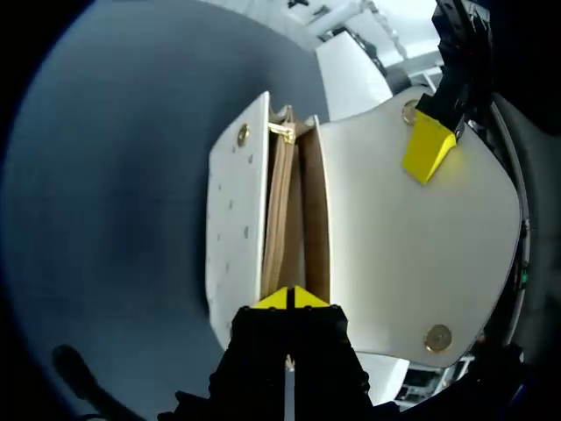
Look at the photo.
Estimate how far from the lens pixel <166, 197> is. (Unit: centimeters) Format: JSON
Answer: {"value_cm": 17.0}
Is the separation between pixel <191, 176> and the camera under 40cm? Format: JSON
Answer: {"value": true}
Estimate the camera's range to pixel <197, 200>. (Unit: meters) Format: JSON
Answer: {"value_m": 0.196}
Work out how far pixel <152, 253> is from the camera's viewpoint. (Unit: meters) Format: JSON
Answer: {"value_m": 0.154}
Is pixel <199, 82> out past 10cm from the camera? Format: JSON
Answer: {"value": true}
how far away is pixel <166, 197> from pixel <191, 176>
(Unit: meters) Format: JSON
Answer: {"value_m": 0.040}
